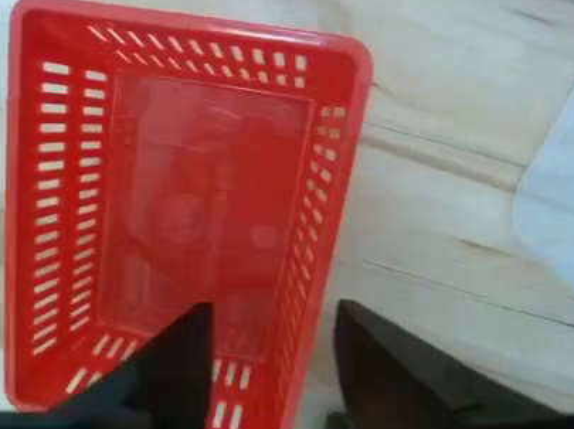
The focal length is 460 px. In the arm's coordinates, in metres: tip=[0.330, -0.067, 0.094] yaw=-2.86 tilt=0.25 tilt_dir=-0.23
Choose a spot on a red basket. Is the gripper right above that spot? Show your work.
Red basket: at (184, 213)
Going straight down, the gripper lands at: (293, 244)
Error right in the image ≈ -0.053 m
Error up in the image ≈ 0.007 m
Image right, in the arm's axes = (cos(yaw), sin(yaw)) = (cos(-2.86), sin(-2.86)) = (-0.961, -0.278)
Image up, in the arm's axes = (-sin(yaw), cos(yaw)) = (0.278, -0.961)
Move = error right × image right + error up × image up = -0.053 × (-0.961, -0.278) + 0.007 × (0.278, -0.961) = (0.053, 0.008) m
New position = tip + move = (0.330, -0.067) + (0.053, 0.008) = (0.383, -0.059) m
Length of the move = √(0.053² + 0.008²) = 0.054 m
Lined up (within 0.02 m)? 0.054 ≥ 0.02, so no
